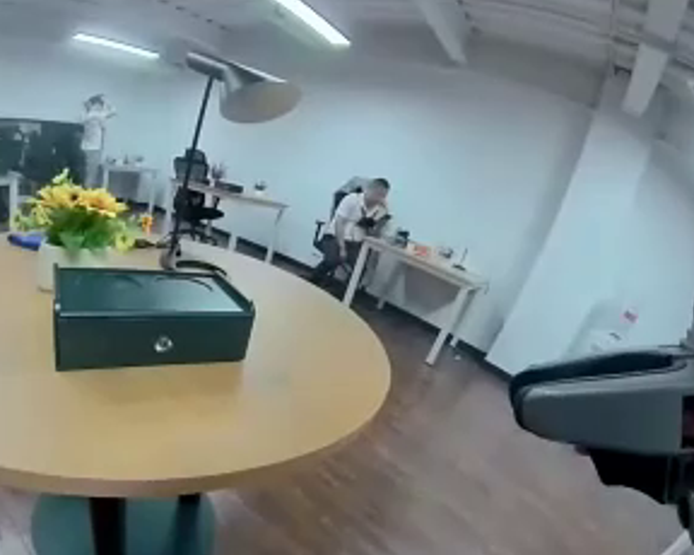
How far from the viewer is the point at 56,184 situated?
51.1 cm

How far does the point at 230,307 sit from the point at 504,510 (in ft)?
5.688

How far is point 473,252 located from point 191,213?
315.8cm

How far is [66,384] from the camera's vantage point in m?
0.287

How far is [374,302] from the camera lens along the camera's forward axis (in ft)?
14.587

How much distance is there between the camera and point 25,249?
61.9 centimetres

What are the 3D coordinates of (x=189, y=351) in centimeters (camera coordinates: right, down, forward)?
(-18.9, 8.2, 40.7)

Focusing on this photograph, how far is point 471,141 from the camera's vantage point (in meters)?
4.223

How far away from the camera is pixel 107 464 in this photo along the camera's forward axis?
0.218 metres

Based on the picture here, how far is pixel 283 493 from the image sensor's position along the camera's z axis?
1.068 metres

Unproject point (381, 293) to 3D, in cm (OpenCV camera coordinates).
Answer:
(41.1, 17.6, 444.5)

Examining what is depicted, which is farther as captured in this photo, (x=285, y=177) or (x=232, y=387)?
(x=285, y=177)

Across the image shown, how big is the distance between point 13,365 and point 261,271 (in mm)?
720

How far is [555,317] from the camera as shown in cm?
377.1

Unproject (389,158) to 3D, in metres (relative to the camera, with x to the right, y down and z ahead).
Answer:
(0.502, -1.382, 4.486)

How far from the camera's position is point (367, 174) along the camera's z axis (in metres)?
4.556

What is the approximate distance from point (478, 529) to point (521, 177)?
3698 mm

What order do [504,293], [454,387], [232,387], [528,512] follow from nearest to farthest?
[232,387] < [528,512] < [454,387] < [504,293]

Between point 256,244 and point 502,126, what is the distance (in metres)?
3.198

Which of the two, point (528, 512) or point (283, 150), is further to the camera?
point (283, 150)

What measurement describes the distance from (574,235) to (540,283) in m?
0.606

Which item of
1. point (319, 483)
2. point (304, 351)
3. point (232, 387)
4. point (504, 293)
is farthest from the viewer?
point (504, 293)

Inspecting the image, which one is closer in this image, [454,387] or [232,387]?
[232,387]
